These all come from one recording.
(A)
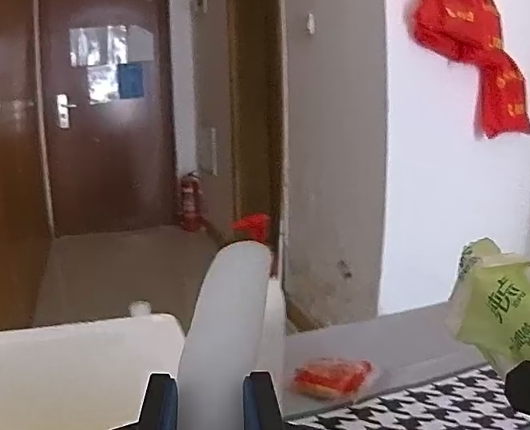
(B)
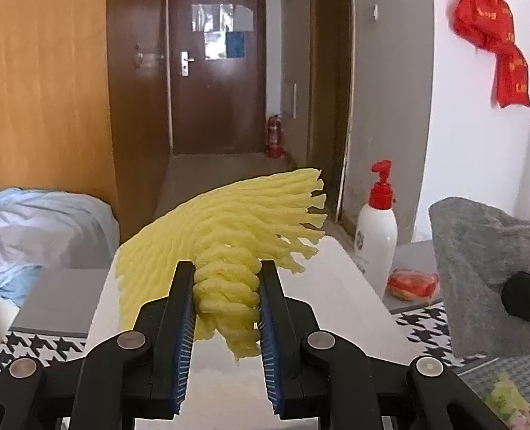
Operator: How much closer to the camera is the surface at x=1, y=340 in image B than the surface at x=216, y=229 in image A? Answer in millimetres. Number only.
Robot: 2540
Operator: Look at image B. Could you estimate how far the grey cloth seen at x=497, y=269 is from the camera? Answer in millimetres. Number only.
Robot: 132
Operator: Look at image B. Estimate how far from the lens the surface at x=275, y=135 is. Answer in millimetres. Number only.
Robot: 3716
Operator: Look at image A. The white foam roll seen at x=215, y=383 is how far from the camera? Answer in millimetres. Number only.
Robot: 128
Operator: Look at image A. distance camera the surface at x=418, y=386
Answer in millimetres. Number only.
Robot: 501
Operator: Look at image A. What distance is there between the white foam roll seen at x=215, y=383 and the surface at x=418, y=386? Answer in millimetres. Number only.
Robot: 438
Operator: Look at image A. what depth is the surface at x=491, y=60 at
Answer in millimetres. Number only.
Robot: 1442
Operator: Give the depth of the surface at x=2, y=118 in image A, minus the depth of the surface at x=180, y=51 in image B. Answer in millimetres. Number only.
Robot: -1416
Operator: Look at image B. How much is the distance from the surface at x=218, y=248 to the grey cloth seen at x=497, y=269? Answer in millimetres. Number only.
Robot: 119
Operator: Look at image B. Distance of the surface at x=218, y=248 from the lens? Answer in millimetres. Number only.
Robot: 109
